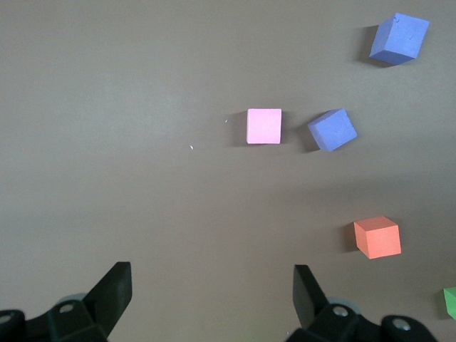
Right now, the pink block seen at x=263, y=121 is 14.9 inches from the gripper tips.
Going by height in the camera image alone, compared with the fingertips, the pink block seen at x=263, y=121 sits higher.
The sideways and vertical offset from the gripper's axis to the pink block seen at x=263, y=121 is 2.8 inches right and 5.0 inches up.
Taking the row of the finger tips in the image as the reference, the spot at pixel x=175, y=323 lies below it.
